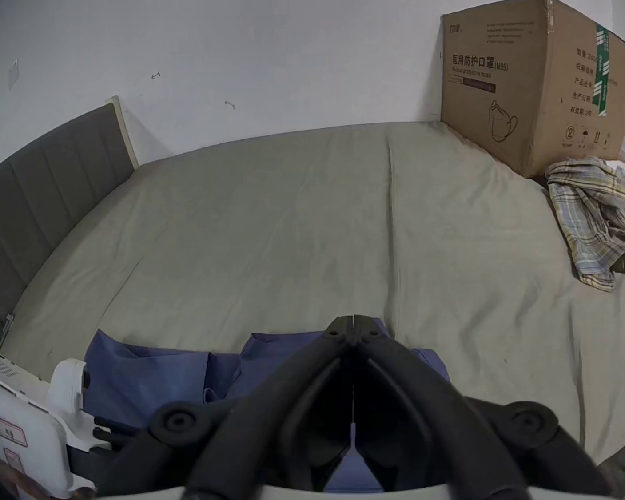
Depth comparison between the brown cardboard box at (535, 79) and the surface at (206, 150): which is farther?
surface at (206, 150)
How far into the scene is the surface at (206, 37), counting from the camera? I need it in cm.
72.0
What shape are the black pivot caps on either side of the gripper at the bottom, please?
Round
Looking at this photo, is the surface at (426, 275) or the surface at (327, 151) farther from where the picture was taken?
surface at (327, 151)
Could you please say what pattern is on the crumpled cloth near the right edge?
Plaid
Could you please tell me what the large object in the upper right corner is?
A cardboard box
